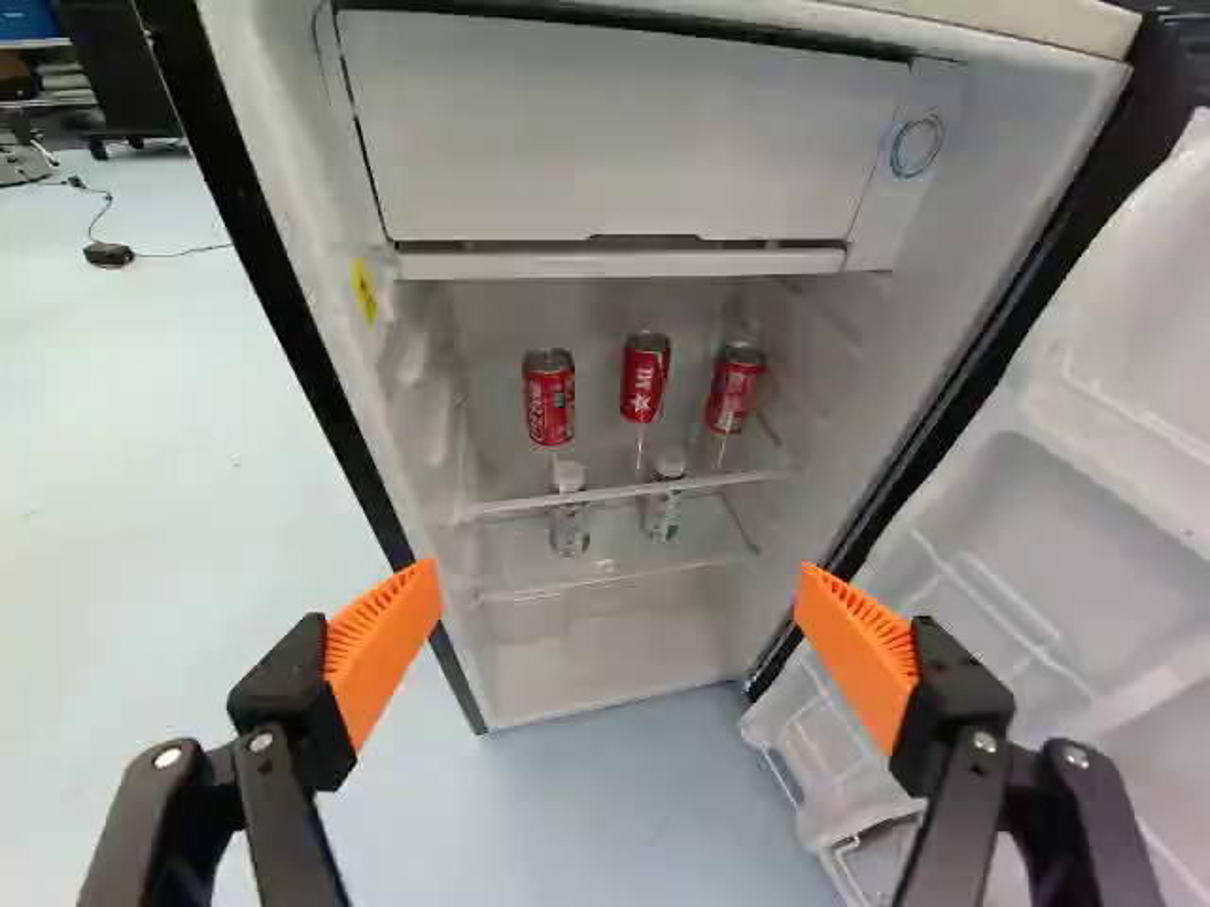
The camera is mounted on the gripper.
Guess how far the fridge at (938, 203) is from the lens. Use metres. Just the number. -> 0.327
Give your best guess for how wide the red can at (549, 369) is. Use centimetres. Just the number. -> 5.1
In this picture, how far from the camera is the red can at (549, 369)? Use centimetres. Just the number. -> 47.5
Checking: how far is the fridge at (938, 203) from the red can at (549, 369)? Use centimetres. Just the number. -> 35.5
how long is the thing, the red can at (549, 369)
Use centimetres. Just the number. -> 11.1
